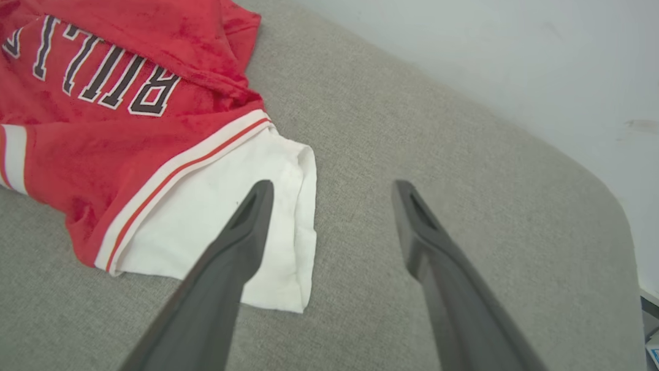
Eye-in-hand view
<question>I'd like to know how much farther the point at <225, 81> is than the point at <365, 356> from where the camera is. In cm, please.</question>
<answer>The camera's distance to the point at <225, 81> is greater than its distance to the point at <365, 356> by 4.4 centimetres.</answer>
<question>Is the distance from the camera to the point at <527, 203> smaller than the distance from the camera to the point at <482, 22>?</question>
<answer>yes</answer>
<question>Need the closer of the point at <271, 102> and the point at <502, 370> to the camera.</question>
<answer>Checking the point at <271, 102> against the point at <502, 370>, the one with less depth is the point at <502, 370>.</answer>
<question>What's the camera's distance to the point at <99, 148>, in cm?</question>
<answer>The camera sees the point at <99, 148> at a depth of 20.1 centimetres.</answer>
